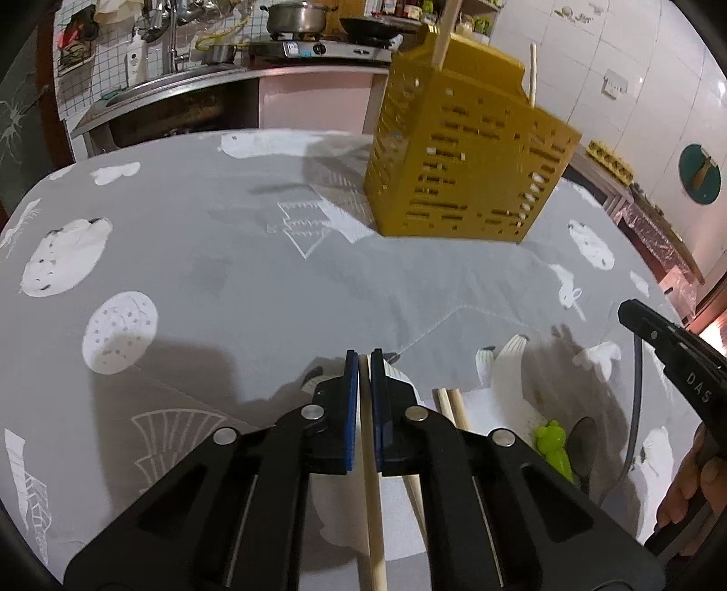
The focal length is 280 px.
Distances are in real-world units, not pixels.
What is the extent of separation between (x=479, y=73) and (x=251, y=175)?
0.732 feet

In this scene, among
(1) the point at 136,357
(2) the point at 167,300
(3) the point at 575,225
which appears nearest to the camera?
(1) the point at 136,357

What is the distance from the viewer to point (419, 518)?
0.097m

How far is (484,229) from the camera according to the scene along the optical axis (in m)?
0.225

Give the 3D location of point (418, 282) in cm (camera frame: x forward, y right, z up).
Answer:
(18.7, 3.7, 0.5)

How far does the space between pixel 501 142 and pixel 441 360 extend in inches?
5.90

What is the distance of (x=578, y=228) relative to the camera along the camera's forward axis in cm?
30.6

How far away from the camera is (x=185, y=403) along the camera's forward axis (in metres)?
0.110

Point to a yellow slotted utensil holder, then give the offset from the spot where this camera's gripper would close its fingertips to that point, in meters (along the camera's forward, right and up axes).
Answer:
[464, 168], offset (0.042, 0.070, 0.118)

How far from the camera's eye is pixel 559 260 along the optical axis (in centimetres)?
24.3

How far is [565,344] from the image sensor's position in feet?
0.581

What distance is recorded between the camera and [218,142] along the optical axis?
0.252 m

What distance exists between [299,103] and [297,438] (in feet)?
3.611

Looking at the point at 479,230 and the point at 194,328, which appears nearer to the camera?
the point at 194,328

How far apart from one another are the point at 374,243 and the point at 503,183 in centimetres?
11.3

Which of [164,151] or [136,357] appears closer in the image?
[136,357]

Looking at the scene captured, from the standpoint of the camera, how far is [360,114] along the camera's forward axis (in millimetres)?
1113

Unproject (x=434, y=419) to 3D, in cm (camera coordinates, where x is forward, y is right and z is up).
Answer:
(6.7, 1.9, -3.4)
